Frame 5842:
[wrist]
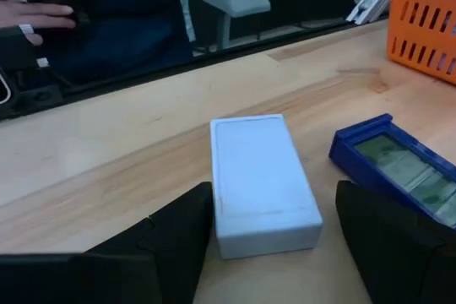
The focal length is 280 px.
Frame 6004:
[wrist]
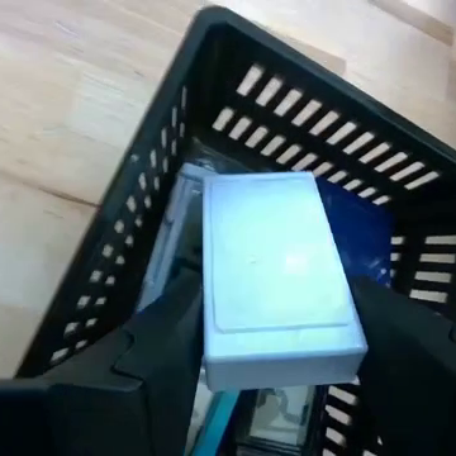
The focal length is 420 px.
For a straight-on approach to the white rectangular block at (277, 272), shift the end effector 0 cm left and 1 cm up.
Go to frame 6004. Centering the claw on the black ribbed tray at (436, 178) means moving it 6 cm right and 2 cm up.
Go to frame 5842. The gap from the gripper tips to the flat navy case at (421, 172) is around 6 cm.
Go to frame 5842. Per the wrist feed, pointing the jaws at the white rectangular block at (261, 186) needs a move up.
